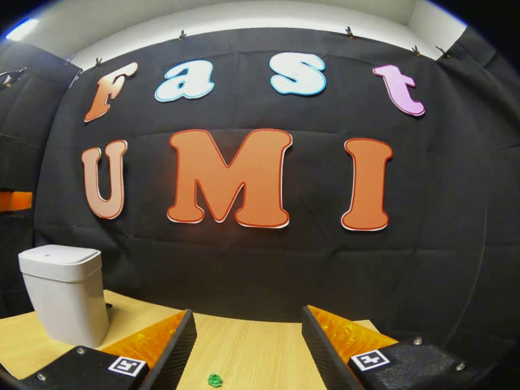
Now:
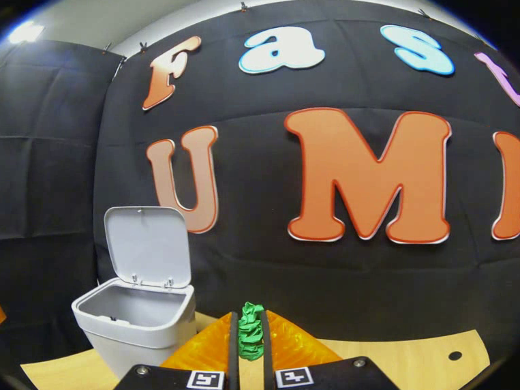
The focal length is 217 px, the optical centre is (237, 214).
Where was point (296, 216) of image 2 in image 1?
[172, 205]
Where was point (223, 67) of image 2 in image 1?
[145, 93]
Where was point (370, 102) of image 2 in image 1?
[231, 124]
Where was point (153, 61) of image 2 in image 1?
[101, 79]
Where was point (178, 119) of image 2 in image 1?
[107, 132]
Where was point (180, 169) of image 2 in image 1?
[102, 170]
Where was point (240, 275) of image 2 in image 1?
[138, 251]
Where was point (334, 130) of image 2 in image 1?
[200, 145]
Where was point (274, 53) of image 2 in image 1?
[180, 85]
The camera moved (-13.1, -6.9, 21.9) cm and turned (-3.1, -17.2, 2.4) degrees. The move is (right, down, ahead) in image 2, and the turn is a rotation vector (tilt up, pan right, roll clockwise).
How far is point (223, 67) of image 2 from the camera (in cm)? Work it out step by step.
Match in image 1: (145, 93)
Lens distortion: too large to triangulate
Depth by eye ≈ 50.0 cm
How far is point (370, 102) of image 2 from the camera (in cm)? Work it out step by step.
Match in image 1: (231, 124)
Lens distortion: too large to triangulate
Depth by eye ≈ 33.9 cm
